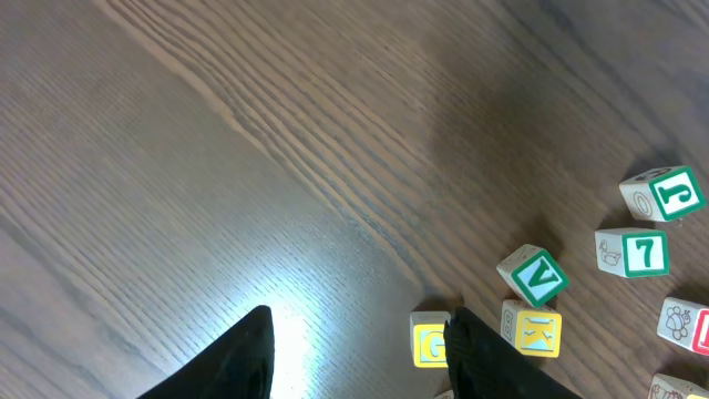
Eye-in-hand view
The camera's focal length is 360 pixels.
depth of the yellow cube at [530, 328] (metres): 0.24
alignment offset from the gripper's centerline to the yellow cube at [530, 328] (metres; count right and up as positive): [0.12, -0.11]
